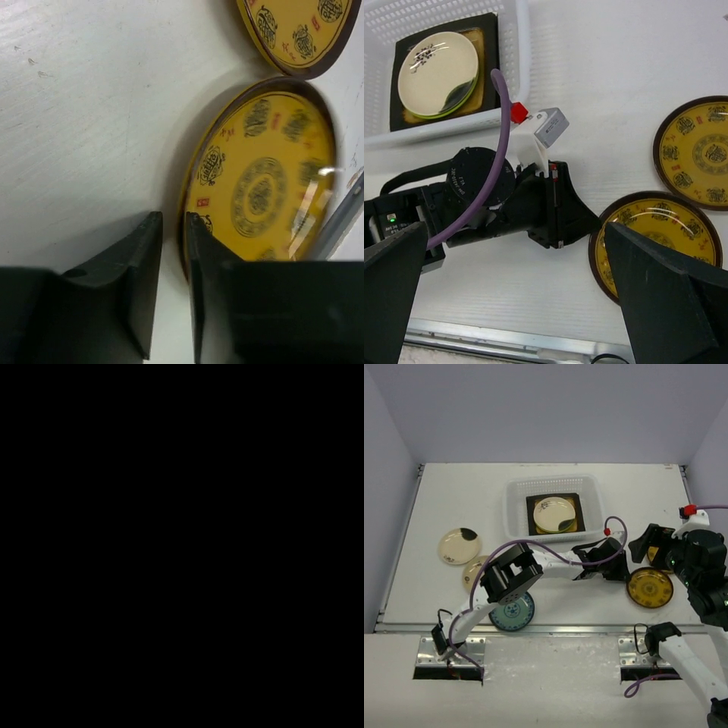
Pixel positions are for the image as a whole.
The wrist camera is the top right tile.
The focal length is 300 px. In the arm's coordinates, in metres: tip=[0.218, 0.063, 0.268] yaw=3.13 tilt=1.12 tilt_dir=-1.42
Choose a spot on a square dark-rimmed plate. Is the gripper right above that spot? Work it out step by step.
Square dark-rimmed plate: at (490, 91)
Where the gripper would land: (580, 249)
Offset right in the image: about -0.116 m
Offset up in the image: about 0.238 m
Image right, in the arm's axes = (cos(yaw), sin(yaw)) = (cos(3.13), sin(3.13)) = (-1.000, 0.012)
Image up, in the arm's axes = (-sin(yaw), cos(yaw)) = (-0.012, -1.000)
Move = offset right * image right + offset up * image up = -0.116 * (-1.000, 0.012) + 0.238 * (-0.012, -1.000) = (0.113, -0.239) m
Goal = tip + move = (0.218, 0.063) + (0.113, -0.239) = (0.331, -0.176) m
Length of the move = sqrt(0.113^2 + (-0.239)^2) = 0.264 m
Lined up (within 0.02 m)? 0.264 >= 0.02, so no
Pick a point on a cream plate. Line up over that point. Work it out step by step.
Cream plate: at (439, 74)
Where the gripper would land: (580, 249)
Offset right in the image: about -0.208 m
Offset up in the image: about 0.289 m
Image right, in the arm's axes = (cos(yaw), sin(yaw)) = (cos(3.13), sin(3.13)) = (-1.000, 0.012)
Image up, in the arm's axes = (-sin(yaw), cos(yaw)) = (-0.012, -1.000)
Move = offset right * image right + offset up * image up = -0.208 * (-1.000, 0.012) + 0.289 * (-0.012, -1.000) = (0.205, -0.291) m
Goal = tip + move = (0.218, 0.063) + (0.205, -0.291) = (0.423, -0.228) m
Length of the move = sqrt(0.205^2 + (-0.291)^2) = 0.356 m
Lined up before moving (within 0.02 m)? 0.356 >= 0.02, so no
